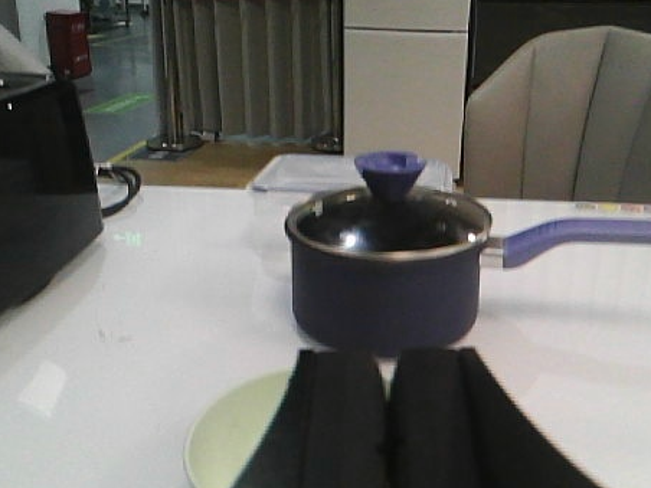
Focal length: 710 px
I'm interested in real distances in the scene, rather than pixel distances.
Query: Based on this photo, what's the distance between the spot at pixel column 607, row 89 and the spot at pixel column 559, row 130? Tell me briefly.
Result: I'd say 0.13 m.
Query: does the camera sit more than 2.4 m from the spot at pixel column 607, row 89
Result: nope
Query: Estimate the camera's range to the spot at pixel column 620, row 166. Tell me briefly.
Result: Close to 1.49 m.
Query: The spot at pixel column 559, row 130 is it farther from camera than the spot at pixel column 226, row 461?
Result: yep
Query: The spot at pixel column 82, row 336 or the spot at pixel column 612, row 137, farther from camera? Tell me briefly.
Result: The spot at pixel column 612, row 137 is more distant.
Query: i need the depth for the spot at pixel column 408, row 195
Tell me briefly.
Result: Looks like 0.60 m.
